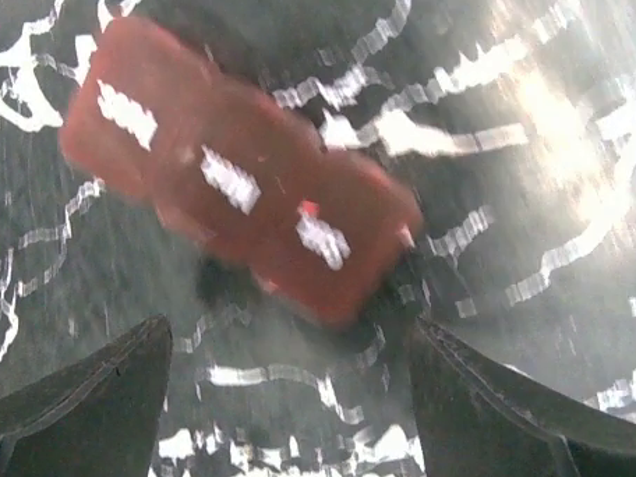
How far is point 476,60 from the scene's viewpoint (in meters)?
0.134

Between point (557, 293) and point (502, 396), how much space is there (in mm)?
69

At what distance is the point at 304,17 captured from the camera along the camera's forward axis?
13.7 cm

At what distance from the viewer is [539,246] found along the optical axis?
0.478ft

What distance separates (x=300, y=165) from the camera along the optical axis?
4.96 inches

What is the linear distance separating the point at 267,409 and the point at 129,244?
0.069 meters

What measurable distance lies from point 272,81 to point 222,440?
0.120 metres

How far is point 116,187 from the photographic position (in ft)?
0.441

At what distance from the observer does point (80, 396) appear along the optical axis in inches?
3.42

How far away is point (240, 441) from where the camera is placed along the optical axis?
18.4 centimetres

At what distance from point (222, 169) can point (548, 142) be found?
0.080 m

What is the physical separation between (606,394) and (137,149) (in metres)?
0.143

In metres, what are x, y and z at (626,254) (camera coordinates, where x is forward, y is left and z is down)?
(0.142, -0.079, 0.004)

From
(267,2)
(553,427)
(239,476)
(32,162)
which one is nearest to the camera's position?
(553,427)

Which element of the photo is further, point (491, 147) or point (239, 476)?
point (239, 476)

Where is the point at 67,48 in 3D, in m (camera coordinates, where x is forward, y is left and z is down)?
(0.149, 0.069, -0.053)

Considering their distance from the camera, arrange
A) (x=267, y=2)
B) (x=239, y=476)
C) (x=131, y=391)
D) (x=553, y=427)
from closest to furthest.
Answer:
(x=553, y=427)
(x=131, y=391)
(x=267, y=2)
(x=239, y=476)

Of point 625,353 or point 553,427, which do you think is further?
point 625,353

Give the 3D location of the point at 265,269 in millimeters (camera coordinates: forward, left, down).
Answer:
(135, 13, 8)

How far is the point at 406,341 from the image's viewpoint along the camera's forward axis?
161mm

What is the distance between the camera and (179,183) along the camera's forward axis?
0.131 meters

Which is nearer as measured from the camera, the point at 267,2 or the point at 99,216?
the point at 267,2
